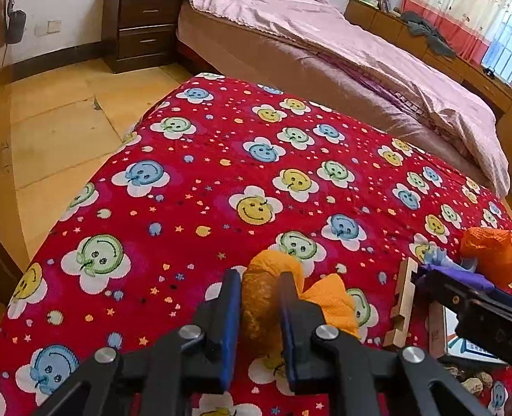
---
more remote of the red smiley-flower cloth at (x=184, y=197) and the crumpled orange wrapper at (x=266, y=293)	The red smiley-flower cloth
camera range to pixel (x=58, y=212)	29.7 in
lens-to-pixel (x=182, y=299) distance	5.8 in
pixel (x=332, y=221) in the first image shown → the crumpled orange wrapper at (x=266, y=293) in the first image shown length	4.7 in
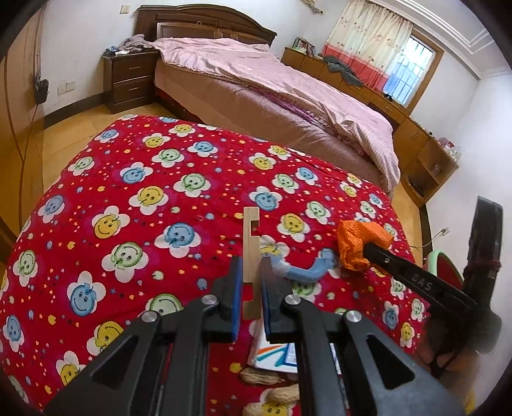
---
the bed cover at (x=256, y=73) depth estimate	38.5 in
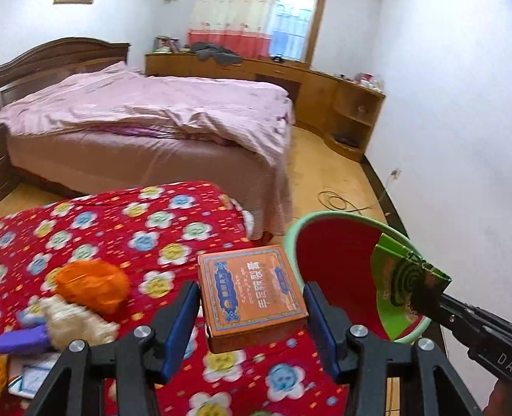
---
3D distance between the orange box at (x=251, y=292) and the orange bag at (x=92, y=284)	6.2 in
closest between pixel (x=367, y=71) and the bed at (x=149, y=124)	The bed at (x=149, y=124)
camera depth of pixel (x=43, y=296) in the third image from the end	4.6 in
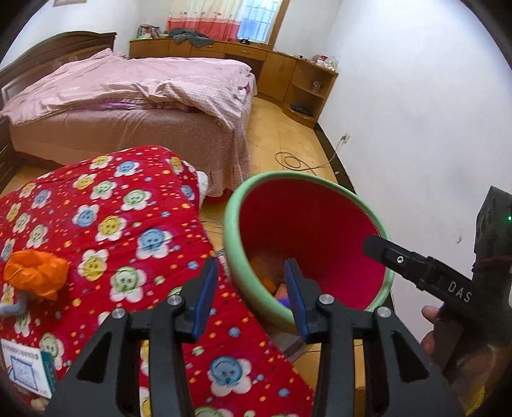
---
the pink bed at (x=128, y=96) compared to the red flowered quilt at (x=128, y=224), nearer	The red flowered quilt
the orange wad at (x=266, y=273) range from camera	16.3 in
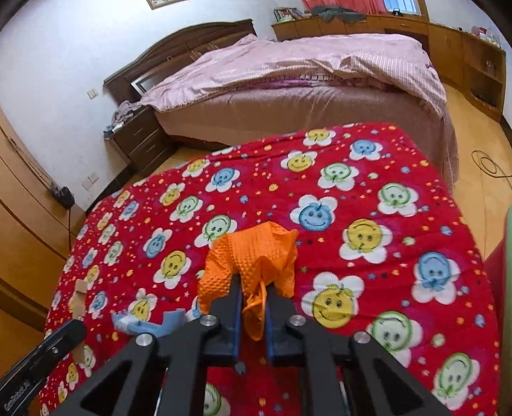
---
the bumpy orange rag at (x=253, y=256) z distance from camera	4.3 in
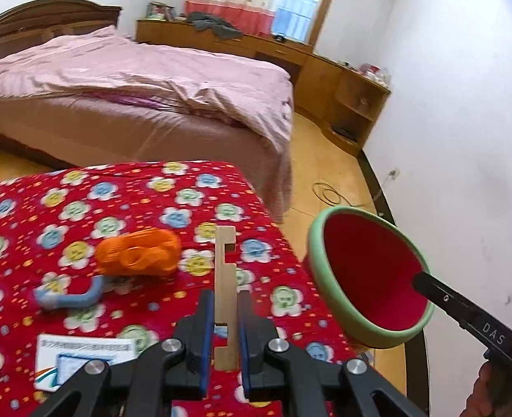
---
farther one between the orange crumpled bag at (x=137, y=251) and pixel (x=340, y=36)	Pixel (x=340, y=36)
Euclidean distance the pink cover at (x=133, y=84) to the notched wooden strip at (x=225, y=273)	39.7 in
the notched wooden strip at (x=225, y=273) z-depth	4.9 in
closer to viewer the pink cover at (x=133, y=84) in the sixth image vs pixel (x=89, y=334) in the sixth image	Pixel (x=89, y=334) in the sixth image
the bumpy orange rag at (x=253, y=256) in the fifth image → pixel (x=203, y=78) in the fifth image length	60.3 in
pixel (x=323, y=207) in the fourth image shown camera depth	13.3 in
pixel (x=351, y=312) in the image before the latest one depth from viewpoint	4.2 in
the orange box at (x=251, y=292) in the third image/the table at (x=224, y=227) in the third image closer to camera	The orange box
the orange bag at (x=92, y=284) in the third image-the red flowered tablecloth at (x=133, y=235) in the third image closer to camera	The orange bag
